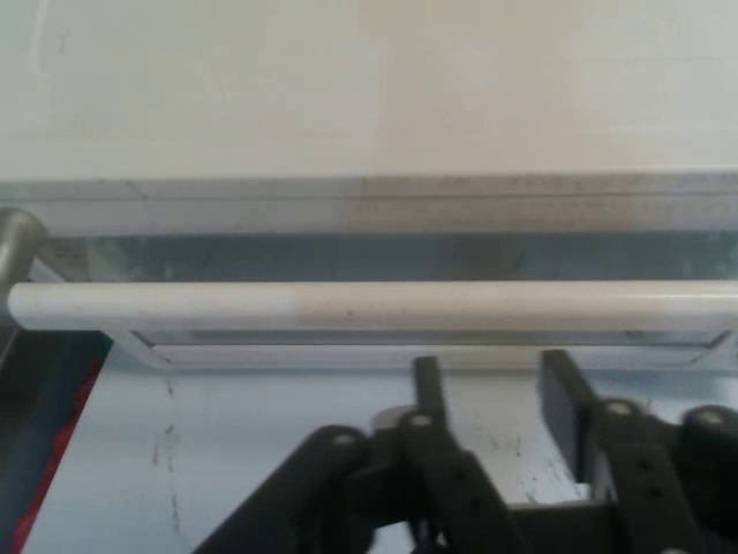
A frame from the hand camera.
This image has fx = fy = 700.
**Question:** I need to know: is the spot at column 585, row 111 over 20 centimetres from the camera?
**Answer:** yes

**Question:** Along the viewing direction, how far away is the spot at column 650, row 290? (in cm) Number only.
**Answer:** 27.6

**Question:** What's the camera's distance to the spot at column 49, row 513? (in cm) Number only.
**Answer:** 53.0

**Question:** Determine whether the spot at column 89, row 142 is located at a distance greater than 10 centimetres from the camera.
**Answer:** yes

